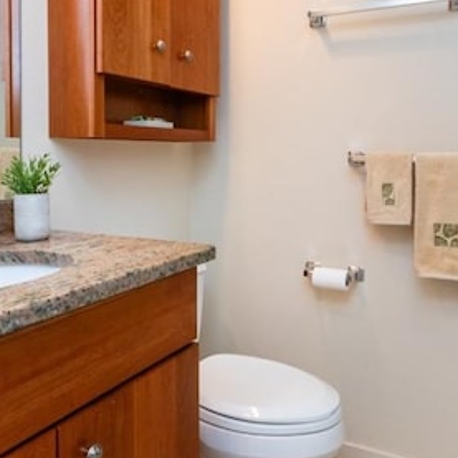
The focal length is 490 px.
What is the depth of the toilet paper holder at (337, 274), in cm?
171.6
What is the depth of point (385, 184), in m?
1.59
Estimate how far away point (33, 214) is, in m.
1.18
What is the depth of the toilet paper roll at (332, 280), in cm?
168.1
